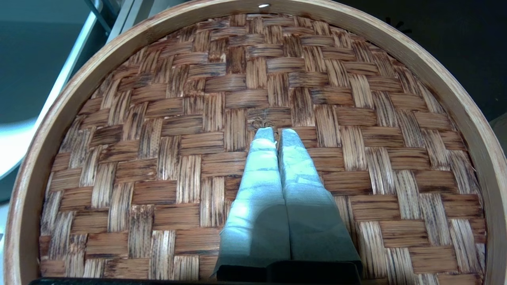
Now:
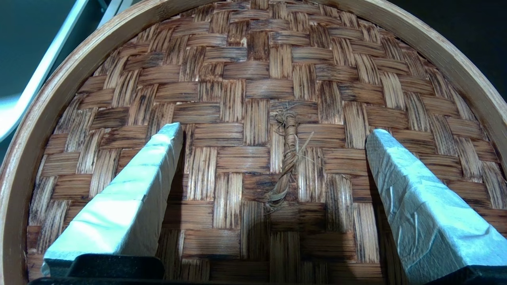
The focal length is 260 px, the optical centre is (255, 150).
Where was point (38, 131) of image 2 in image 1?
[45, 151]
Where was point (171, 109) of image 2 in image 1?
[160, 123]
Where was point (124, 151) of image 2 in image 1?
[120, 163]
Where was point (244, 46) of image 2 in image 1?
[223, 62]
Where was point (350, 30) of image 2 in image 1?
[322, 38]
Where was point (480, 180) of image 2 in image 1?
[447, 168]
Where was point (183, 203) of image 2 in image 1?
[173, 207]
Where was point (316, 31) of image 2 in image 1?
[289, 42]
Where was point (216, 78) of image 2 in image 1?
[199, 92]
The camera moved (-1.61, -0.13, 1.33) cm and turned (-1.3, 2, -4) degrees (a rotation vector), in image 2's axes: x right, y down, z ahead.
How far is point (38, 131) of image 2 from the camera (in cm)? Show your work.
In image 1: (45, 151)
Lens distortion: small
Corrected for the turn = (45, 151) rotated by (1.3, -2, 4) degrees = (30, 130)
Disparity in x = 30 - 38 = -8 px, too small to triangulate
Estimated depth: about 13.7 cm
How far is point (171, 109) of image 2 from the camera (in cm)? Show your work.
In image 1: (160, 123)
Lens distortion: small
Corrected for the turn = (160, 123) rotated by (1.3, -2, 4) degrees = (152, 110)
Disparity in x = 152 - 171 = -19 px
Pixels from centre = 152 - 255 = -103 px
Depth = (focal length * move right - pixels from centre * move ahead) / disparity = (260 * (-1.61) - (-103) * 1.33) / (-19) = (-418.6 - (-136.99)) / (-19) = -281.61 / (-19) = 14.8 cm
